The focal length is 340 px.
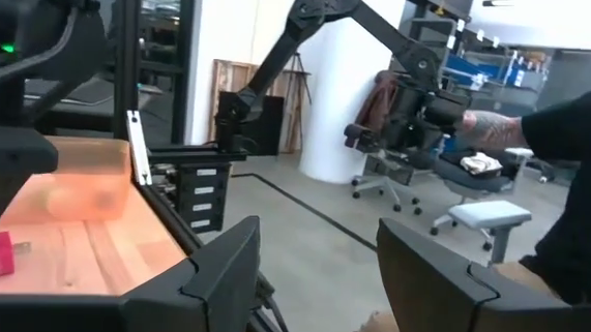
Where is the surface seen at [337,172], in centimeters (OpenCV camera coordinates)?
(43.7, 6.6, 350.7)

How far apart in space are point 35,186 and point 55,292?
0.158 m

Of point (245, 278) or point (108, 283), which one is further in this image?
point (108, 283)

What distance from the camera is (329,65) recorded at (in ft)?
10.746

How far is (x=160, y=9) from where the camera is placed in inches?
131.16

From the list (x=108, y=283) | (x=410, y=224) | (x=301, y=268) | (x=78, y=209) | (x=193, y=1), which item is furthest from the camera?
(x=193, y=1)

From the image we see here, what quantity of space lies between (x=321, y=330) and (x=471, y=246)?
167.9 cm

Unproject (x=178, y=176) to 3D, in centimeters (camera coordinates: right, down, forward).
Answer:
(-26.0, 2.3, 73.5)

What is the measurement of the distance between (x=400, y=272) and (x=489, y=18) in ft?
17.620

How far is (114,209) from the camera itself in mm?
455

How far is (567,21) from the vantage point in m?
3.994

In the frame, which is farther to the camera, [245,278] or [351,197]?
[351,197]

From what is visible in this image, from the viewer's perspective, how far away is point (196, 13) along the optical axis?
3.187 meters

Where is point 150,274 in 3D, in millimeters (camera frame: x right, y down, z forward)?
(-162, 121, 364)

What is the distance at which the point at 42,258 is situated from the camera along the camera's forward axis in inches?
13.95

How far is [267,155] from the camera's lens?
161.41 inches

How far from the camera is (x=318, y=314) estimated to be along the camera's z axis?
1588 mm

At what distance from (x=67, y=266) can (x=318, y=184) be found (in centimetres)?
313.9

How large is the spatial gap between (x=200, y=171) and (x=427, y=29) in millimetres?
3686

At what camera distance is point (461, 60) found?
3.723m

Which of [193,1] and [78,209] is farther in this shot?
[193,1]

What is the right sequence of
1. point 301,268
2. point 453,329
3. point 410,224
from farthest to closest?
point 410,224, point 301,268, point 453,329

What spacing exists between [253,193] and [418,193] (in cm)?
189.3
